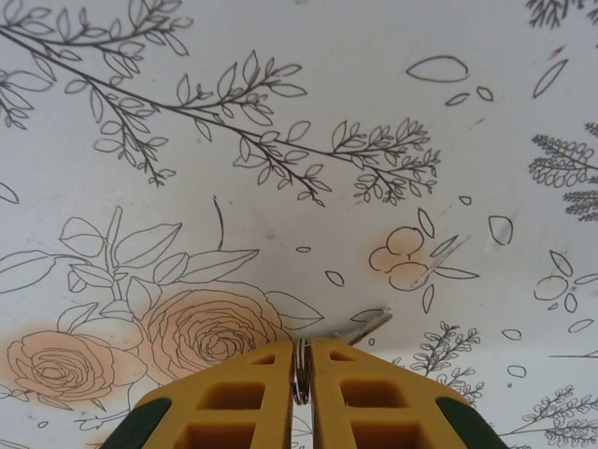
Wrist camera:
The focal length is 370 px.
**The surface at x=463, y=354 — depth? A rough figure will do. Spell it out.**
ten centimetres

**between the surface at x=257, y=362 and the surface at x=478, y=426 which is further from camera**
the surface at x=257, y=362

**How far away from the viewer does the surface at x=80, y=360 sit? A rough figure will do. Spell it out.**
ten centimetres

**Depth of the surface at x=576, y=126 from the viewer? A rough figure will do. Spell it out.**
seven centimetres

